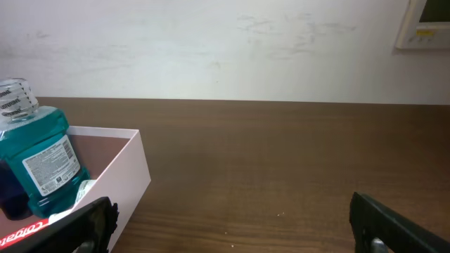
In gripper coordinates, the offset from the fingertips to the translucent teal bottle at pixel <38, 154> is 21 centimeters left, 7 centimeters down and 15 centimeters forward.
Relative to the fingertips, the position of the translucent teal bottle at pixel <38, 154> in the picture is higher.
